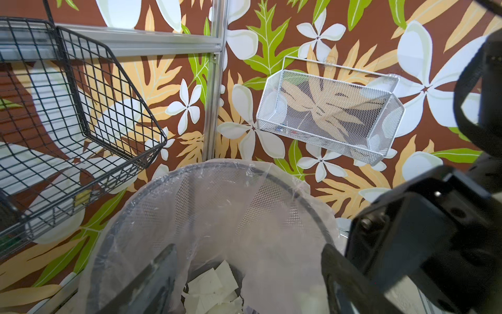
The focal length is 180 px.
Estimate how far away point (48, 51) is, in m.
0.189
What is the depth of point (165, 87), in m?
0.398
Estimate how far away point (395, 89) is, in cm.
38.7
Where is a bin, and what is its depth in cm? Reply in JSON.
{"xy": [217, 195], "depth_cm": 28.3}
